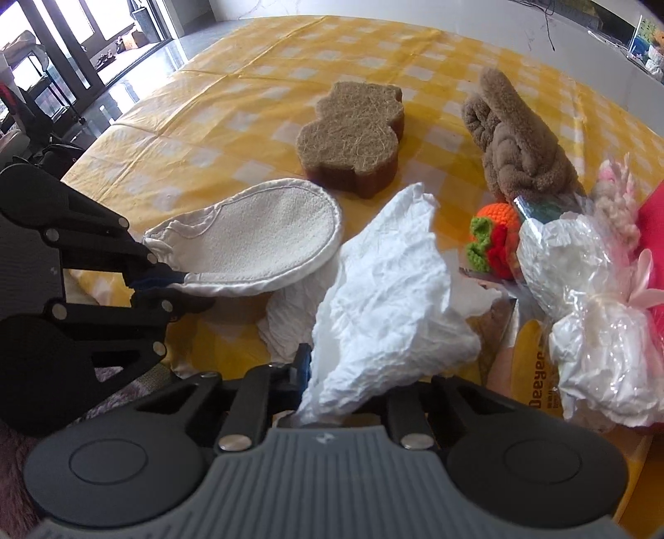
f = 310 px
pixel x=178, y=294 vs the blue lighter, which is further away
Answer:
blue lighter not found
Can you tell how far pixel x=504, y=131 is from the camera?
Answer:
approx. 15.1 cm
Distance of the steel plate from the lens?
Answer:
steel plate not visible
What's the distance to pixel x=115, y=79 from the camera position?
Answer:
approx. 157.5 cm
